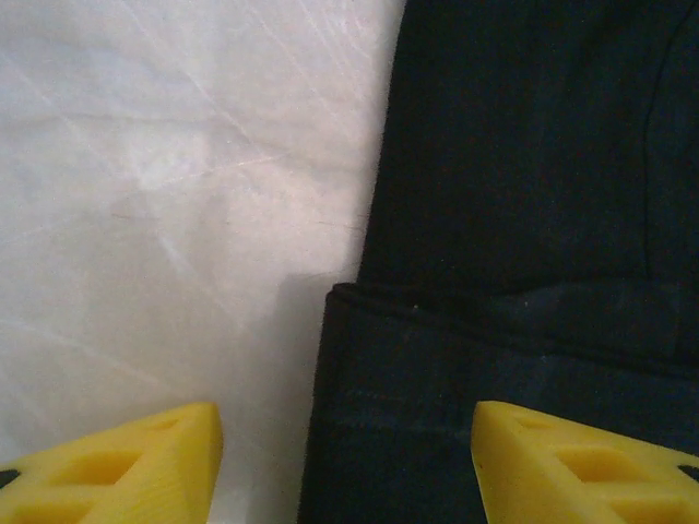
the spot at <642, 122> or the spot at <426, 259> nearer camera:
The spot at <426, 259>
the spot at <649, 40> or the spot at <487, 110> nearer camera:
The spot at <487, 110>
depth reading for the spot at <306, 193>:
100 mm
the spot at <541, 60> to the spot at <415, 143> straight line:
47 mm
